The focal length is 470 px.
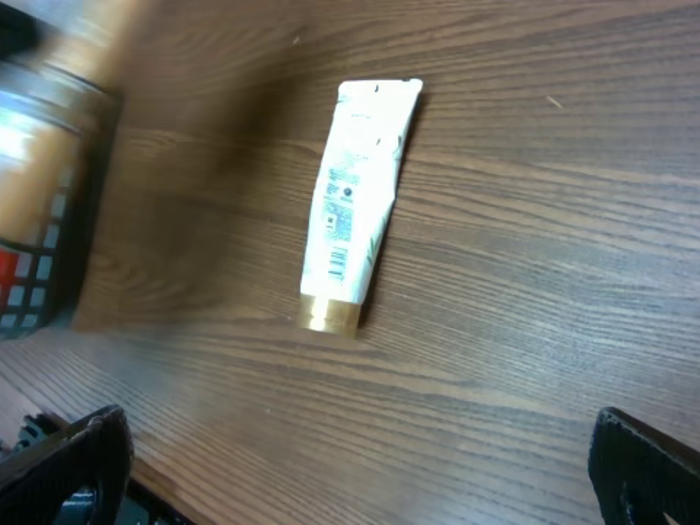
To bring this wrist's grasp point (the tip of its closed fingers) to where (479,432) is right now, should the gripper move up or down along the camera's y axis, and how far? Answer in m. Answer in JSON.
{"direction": "down", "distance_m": 0.085}

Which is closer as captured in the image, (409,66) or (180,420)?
(409,66)

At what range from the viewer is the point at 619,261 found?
0.997ft

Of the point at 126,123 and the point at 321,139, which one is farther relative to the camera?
the point at 126,123

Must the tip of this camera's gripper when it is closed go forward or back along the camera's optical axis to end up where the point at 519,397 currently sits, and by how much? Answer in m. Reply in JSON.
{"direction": "forward", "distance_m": 0.225}

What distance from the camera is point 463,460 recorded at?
0.33 meters

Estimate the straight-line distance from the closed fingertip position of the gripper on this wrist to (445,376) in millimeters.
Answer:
266

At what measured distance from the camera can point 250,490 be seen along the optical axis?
16.31 inches

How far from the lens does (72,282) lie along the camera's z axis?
1.894 feet

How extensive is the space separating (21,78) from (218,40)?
0.28 meters

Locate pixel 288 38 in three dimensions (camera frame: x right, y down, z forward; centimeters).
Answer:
(-6.4, -23.1, 48.6)

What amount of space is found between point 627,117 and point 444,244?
15.2 centimetres

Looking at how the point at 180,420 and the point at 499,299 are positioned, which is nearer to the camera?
the point at 499,299

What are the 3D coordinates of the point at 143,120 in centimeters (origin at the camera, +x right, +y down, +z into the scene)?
(-25.3, -17.5, 58.2)

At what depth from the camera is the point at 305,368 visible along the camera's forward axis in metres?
0.41

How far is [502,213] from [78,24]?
1.030 feet

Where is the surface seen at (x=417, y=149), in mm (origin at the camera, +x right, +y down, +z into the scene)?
(56, -94, 390)

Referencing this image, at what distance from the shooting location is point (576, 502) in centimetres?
29.3

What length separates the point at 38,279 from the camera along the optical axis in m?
0.54

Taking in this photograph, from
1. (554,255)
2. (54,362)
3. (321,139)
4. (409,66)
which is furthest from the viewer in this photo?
(54,362)

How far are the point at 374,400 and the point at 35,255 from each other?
1.378 feet

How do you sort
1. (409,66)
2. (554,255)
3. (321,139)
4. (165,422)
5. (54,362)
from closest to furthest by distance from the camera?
1. (554,255)
2. (409,66)
3. (321,139)
4. (165,422)
5. (54,362)

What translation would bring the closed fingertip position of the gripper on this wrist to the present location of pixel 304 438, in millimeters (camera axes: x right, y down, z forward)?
(-40, 113, 302)

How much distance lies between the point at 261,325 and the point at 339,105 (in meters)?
0.21

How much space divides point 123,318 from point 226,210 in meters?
0.18

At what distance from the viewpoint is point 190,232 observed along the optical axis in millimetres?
507

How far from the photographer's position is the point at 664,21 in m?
0.32
